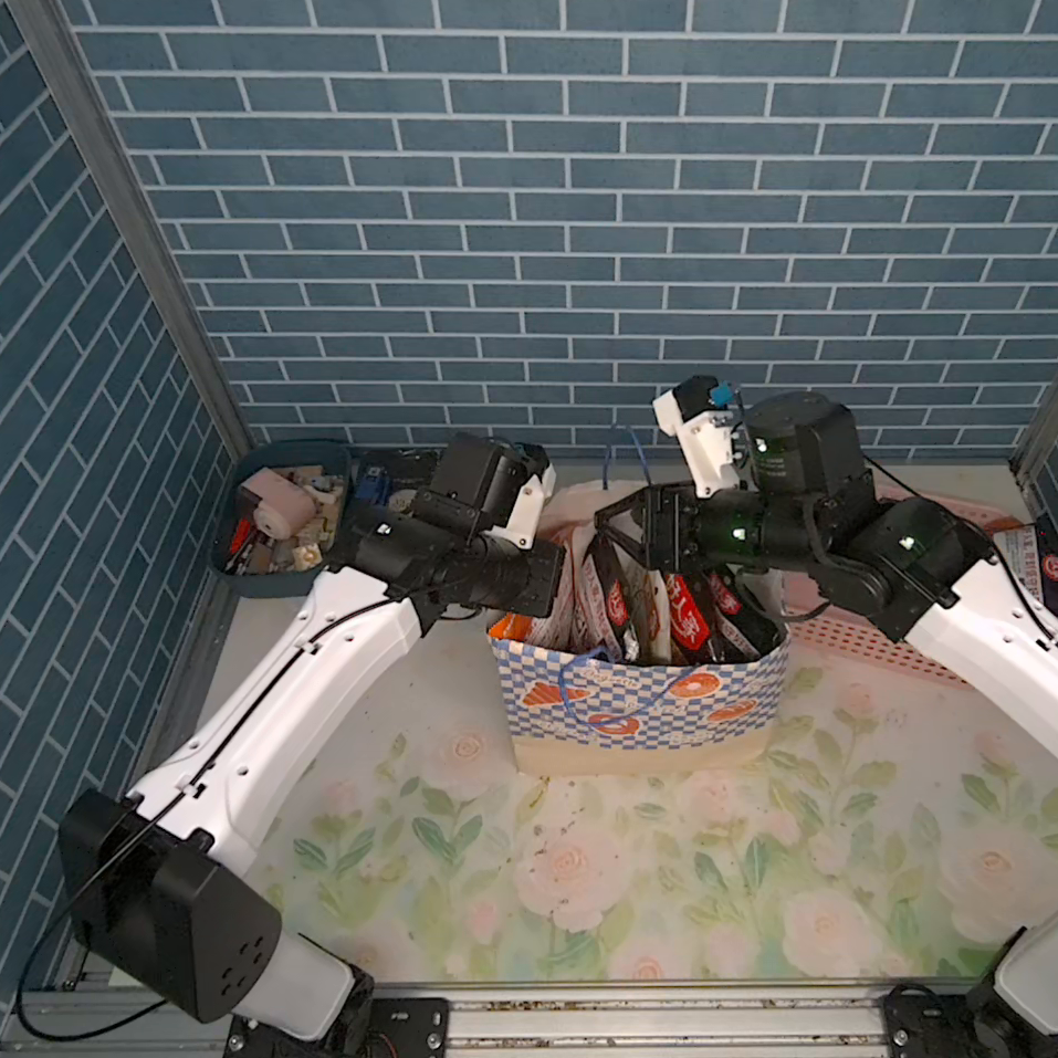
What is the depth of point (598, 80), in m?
0.851
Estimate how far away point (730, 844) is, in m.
0.877
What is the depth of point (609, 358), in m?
1.135
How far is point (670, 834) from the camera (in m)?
0.880
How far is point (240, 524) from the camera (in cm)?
111.5
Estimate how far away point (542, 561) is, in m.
0.696
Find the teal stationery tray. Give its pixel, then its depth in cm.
(290, 500), 110.8 cm
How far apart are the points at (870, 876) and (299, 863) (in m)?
0.602
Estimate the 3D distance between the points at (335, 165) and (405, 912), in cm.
81.5
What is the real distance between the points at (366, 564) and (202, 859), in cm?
19.2
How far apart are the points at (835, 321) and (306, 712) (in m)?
0.863
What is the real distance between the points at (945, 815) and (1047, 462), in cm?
61.6
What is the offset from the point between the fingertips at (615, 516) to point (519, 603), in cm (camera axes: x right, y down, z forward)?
-8.3, 7.4, 0.1
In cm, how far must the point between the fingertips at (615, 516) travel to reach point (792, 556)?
18.1
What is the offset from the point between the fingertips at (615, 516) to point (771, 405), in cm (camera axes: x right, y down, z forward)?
10.6, -7.3, -14.2
